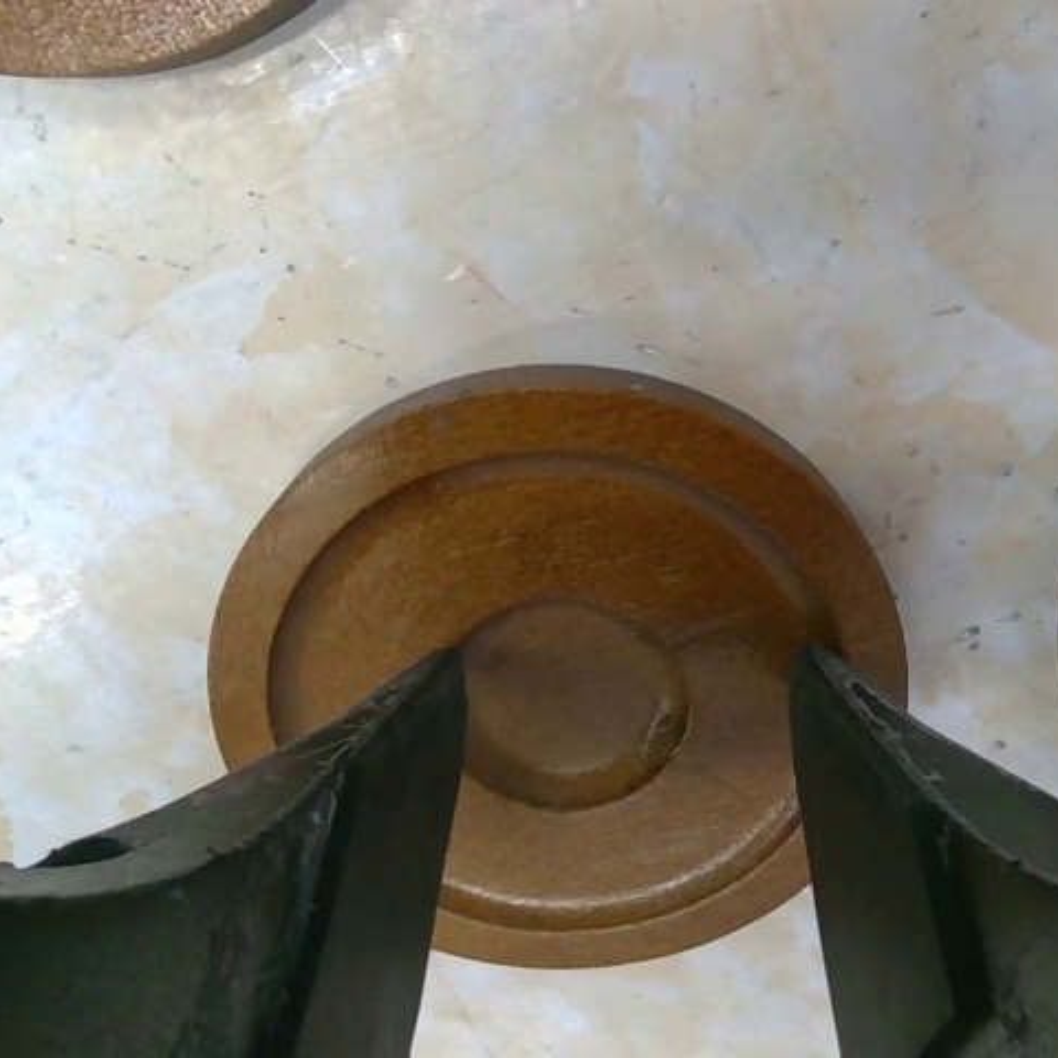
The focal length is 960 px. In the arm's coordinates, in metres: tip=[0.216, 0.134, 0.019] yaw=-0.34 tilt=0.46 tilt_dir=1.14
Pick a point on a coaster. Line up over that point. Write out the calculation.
Coaster: at (560, 519)
Spot straight below the gripper: (622, 656)
Gap right in the image ~ -0.009 m
Gap up in the image ~ 0.025 m
Image right, in the arm's axes = (cos(yaw), sin(yaw)) = (cos(-0.34), sin(-0.34)) = (0.943, -0.333)
Image up, in the arm's axes = (-sin(yaw), cos(yaw)) = (0.333, 0.943)
Move = gap right * image right + gap up * image up = -0.009 * (0.943, -0.333) + 0.025 * (0.333, 0.943) = (0.000, 0.027) m
New position = tip + move = (0.216, 0.134) + (0.000, 0.027) = (0.216, 0.161) m
Length of the move = sqrt(0.000**2 + 0.027**2) = 0.027 m
Lined up to begin with (within 0.02 m)? 0.027 >= 0.02, so no
